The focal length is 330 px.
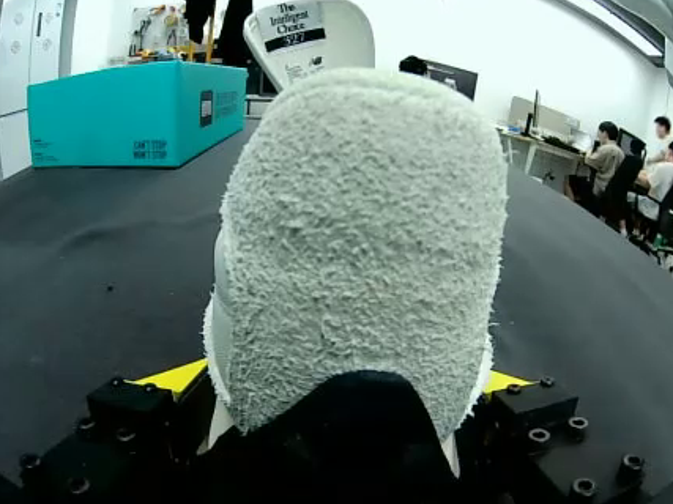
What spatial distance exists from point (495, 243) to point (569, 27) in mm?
4321

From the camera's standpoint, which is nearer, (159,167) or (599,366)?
(599,366)

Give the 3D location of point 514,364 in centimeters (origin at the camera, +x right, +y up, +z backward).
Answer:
(9.5, -6.1, -15.3)

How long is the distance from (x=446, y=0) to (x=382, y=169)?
11.535 ft

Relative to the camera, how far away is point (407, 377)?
68 mm

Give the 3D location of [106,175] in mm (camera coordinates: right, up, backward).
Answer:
(-298, 96, -349)

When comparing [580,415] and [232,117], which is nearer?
[580,415]

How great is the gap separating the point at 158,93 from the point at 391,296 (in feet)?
1.340

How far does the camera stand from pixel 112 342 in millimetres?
133

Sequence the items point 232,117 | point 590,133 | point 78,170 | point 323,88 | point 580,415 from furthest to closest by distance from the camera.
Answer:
1. point 590,133
2. point 232,117
3. point 78,170
4. point 580,415
5. point 323,88

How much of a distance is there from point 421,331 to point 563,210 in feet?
1.697

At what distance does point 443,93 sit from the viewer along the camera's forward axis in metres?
0.061

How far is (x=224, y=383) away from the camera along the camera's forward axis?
7.7cm

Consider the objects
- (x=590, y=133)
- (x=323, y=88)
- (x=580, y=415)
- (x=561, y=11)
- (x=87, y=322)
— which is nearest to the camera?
(x=323, y=88)

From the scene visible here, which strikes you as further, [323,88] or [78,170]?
[78,170]

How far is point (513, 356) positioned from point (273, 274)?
153 millimetres

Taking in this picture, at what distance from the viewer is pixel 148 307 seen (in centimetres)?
16.0

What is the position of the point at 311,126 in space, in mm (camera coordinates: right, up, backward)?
(-5, 24, -59)

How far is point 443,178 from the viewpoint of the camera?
61 mm

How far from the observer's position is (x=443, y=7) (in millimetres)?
2437

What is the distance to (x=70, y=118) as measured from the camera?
0.335m

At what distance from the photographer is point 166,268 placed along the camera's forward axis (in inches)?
7.71

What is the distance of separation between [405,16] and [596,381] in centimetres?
330.1
